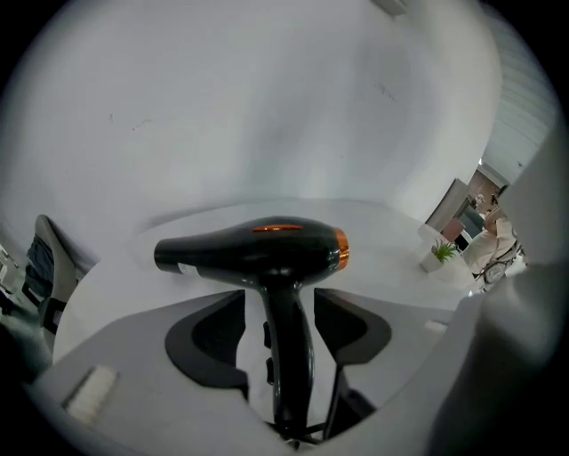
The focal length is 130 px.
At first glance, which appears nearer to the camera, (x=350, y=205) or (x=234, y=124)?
(x=234, y=124)

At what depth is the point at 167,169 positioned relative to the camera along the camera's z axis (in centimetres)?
21.1

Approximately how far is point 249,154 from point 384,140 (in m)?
0.359

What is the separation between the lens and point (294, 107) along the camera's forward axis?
20.1 centimetres

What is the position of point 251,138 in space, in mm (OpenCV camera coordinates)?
(-63, -168, 224)

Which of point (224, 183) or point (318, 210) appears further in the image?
point (318, 210)

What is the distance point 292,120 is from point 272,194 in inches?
6.63

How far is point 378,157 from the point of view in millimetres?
311

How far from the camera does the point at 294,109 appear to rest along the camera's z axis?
0.203 metres

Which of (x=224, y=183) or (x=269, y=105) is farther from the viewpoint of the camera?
(x=224, y=183)

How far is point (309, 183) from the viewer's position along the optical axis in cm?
32.6

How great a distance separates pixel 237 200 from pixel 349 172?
0.992ft

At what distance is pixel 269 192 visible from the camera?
1.038ft

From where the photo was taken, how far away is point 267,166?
0.271 m

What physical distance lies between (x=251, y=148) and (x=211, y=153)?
79 millimetres

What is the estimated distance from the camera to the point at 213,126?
0.191 metres

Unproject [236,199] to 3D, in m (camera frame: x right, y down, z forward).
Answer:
(-0.113, -0.066, 0.306)

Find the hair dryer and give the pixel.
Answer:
[258,250]
